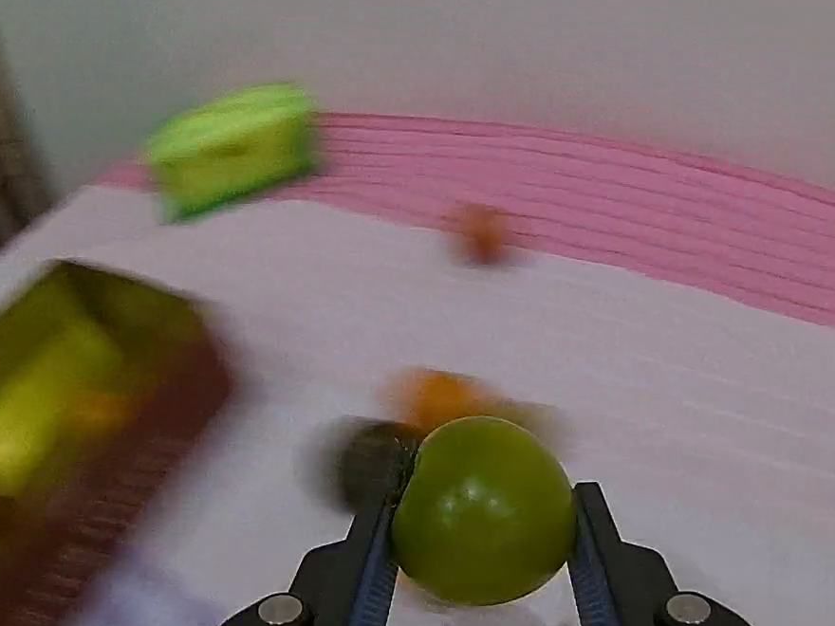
1. What distance separates the green fruit seen at <483, 526> from the camera?
10.1 cm
2. From this photo, how wide is the green fruit seen at <483, 526>?
3.4 cm
